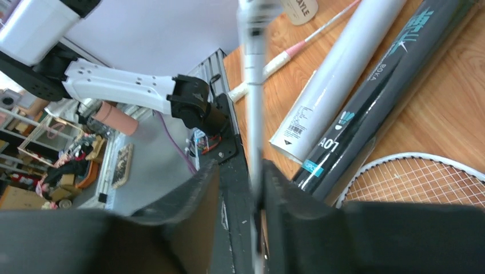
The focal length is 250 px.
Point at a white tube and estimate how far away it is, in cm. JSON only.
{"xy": [317, 105], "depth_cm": 37.2}
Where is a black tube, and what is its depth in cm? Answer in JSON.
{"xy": [339, 155], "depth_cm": 31.4}
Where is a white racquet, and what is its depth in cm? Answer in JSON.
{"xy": [411, 177], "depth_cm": 30.7}
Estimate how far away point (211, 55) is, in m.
0.78
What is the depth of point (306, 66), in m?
0.51
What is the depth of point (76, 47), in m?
0.69
